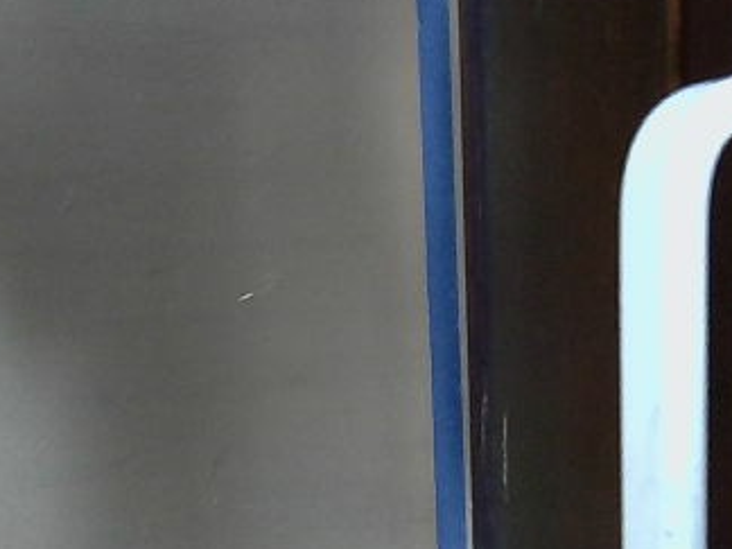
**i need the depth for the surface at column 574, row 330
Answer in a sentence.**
The camera is separated from the surface at column 574, row 330 by 25.2 centimeters.

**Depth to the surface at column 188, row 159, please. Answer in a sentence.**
In this image, the depth of the surface at column 188, row 159 is roughly 29.4 centimeters.

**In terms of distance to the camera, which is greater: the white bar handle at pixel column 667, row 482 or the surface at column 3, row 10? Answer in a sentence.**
As for the white bar handle at pixel column 667, row 482 and the surface at column 3, row 10, the farther away is the surface at column 3, row 10.

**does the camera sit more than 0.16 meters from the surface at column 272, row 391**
yes

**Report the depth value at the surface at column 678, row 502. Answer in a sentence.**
The surface at column 678, row 502 has a depth from the camera of 15.8 centimeters.

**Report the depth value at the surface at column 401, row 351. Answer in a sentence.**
Measured from the camera, the surface at column 401, row 351 is 31.3 centimeters away.

